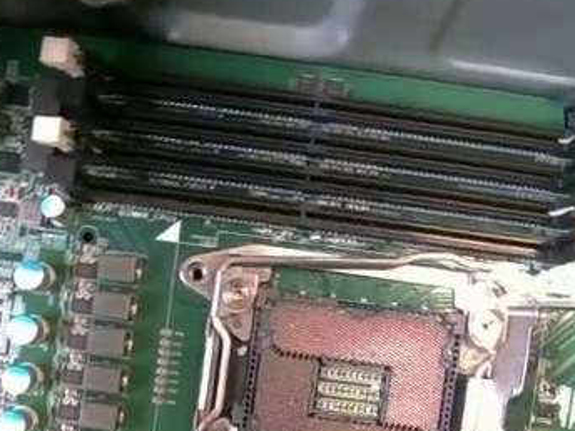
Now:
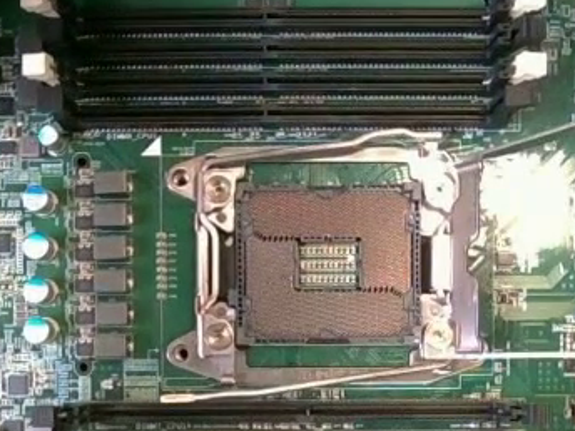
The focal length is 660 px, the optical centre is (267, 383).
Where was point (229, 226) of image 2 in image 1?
[245, 334]
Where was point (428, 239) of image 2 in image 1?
[464, 380]
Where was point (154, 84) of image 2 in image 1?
[181, 163]
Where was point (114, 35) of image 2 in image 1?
[143, 100]
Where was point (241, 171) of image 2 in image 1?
[266, 273]
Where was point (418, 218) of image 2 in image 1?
[457, 354]
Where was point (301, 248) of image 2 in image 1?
[322, 369]
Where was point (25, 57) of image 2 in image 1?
[38, 118]
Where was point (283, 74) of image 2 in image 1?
[328, 172]
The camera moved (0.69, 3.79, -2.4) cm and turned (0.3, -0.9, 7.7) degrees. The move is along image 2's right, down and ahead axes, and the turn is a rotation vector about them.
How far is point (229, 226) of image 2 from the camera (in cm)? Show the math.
Match in image 1: (245, 334)
Lens distortion: small
Corrected for the turn = (245, 334) rotated by (-0.3, 0.9, -7.7) degrees = (249, 340)
Shift in y = 340 - 226 = 114 px
Pixels from centre = 340 - 383 = -43 px
Depth = (focal length × move down - pixels from centre × move ahead) / shift = (660 × 3.79 - (-43) × (-2.4)) / 114 = (2501.4 - 103.2) / 114 = 2398.2 / 114 = 21.0 cm
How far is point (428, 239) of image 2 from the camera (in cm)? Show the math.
Match in image 1: (464, 380)
Lens distortion: small
Corrected for the turn = (464, 380) rotated by (-0.3, 0.9, -7.7) degrees = (473, 356)
Shift in y = 356 - 239 = 117 px
Pixels from centre = 356 - 383 = -27 px
Depth = (focal length × move down - pixels from centre × move ahead) / shift = (660 × 3.79 - (-27) × (-2.4)) / 117 = (2501.4 - 64.8) / 117 = 2436.6 / 117 = 20.8 cm
